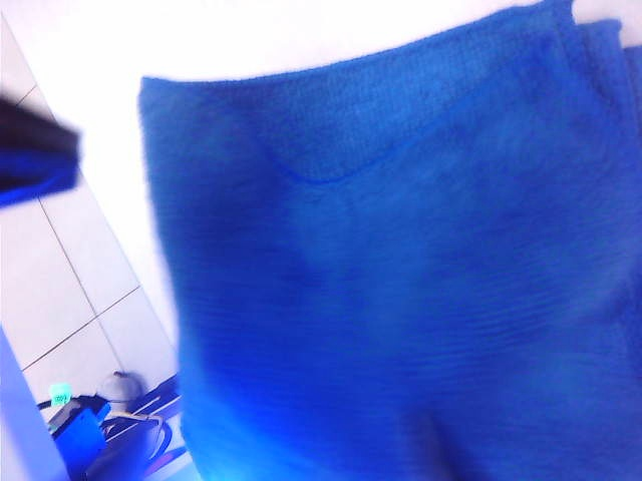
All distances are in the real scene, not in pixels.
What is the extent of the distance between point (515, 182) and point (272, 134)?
8.3 centimetres

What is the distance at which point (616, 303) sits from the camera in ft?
0.418

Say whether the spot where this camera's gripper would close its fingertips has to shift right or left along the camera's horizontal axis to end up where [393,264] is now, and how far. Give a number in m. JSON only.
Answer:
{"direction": "right", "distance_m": 0.032}

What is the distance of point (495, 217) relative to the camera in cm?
14.7

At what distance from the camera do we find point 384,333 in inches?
5.85

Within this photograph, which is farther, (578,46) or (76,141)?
(578,46)

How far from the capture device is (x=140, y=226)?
0.644ft

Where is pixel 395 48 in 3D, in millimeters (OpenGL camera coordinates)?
(24, 65, -156)

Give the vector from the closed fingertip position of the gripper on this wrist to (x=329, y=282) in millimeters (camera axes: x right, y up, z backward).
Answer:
(10, 22, -62)

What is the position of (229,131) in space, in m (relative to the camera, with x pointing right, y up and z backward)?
(-0.034, 0.038, -0.160)

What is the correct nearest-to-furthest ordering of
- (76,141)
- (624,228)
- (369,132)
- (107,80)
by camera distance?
1. (76,141)
2. (624,228)
3. (369,132)
4. (107,80)

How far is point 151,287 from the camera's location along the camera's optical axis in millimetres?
195

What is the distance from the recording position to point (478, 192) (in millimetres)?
149

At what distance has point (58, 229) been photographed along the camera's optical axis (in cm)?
118.8

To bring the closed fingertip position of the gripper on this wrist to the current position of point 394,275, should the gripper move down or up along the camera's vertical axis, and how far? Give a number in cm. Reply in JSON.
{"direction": "up", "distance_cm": 2.5}

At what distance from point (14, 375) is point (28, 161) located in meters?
0.227

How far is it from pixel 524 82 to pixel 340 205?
7.0 centimetres

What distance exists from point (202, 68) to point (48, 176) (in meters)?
0.119

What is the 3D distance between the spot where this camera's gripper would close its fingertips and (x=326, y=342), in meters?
0.055

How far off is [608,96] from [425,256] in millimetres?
71

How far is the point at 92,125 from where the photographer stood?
0.204 metres

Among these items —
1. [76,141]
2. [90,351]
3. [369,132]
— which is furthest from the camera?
[90,351]

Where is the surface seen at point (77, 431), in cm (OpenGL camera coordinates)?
(-17.6, -13.6, -32.3)

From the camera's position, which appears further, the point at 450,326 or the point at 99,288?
the point at 99,288

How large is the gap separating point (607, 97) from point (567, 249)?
46 millimetres

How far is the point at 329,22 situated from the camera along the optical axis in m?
0.167
